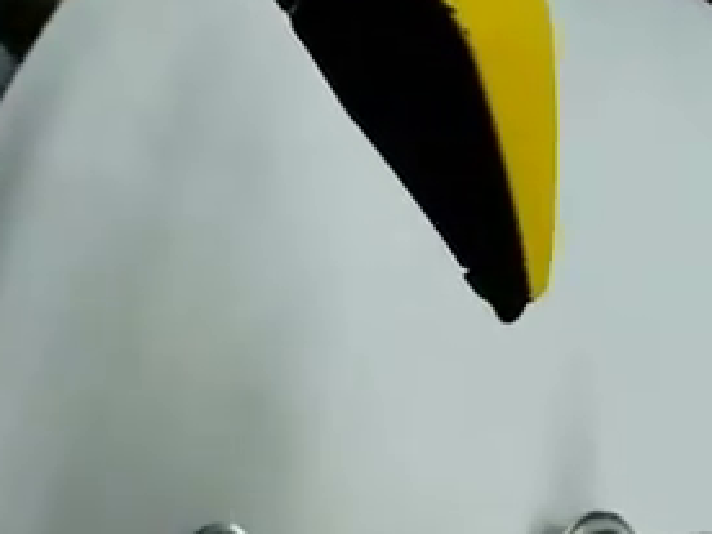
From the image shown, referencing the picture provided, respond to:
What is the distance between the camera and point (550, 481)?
0.519ft

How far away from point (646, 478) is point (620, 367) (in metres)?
0.040

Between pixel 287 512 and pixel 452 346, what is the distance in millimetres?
72

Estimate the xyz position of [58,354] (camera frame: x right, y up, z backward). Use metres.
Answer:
(-0.087, -0.025, -0.143)

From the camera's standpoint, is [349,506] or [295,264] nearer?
[349,506]

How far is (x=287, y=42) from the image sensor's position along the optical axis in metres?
0.224

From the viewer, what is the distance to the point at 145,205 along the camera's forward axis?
0.173 meters

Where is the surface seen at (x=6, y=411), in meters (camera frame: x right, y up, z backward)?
(-0.101, -0.040, -0.132)

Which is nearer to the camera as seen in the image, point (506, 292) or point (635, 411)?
point (506, 292)

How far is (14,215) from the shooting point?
0.162 metres

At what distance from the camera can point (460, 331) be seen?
0.174 metres

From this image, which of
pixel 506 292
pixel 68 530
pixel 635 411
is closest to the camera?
pixel 506 292

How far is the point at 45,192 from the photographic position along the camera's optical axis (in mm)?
169

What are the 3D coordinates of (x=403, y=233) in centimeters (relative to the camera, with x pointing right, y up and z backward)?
(1.6, 1.2, -18.7)

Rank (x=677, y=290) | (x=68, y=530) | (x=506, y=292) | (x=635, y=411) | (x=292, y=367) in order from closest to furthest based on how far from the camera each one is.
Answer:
1. (x=506, y=292)
2. (x=68, y=530)
3. (x=292, y=367)
4. (x=635, y=411)
5. (x=677, y=290)

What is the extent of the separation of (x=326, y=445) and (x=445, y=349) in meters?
0.049

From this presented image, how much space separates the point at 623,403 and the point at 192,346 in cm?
14.9

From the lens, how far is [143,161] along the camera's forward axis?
181 millimetres

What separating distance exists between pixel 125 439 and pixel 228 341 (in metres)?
0.042

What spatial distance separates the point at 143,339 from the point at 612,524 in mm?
152

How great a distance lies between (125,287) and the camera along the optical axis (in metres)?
0.158

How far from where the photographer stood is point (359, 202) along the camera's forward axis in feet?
0.621

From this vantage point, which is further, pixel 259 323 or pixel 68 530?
pixel 259 323
